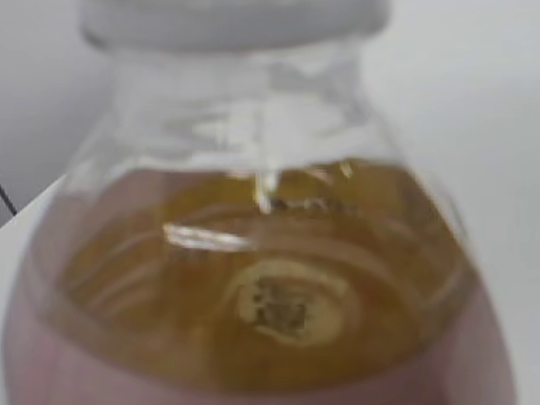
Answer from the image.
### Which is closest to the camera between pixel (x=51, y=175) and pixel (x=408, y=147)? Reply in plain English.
It's pixel (x=408, y=147).

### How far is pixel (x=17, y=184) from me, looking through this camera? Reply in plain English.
0.546 m.

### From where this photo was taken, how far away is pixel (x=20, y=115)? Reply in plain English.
The depth is 0.540 m.

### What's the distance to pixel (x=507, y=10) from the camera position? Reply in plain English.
0.476 m from the camera.

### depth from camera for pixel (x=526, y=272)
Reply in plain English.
Roughly 0.286 m from the viewpoint.

